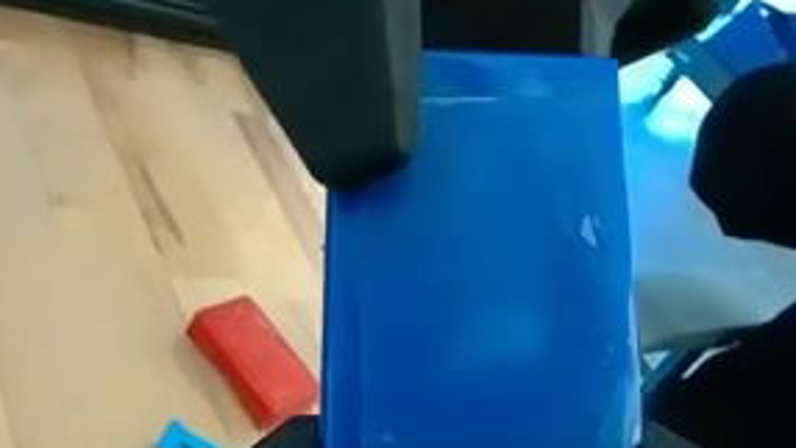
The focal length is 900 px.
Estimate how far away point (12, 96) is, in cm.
47.1
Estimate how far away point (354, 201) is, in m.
0.101
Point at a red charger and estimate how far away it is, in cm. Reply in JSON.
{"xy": [235, 332], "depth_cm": 41.7}
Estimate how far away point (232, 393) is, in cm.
41.4
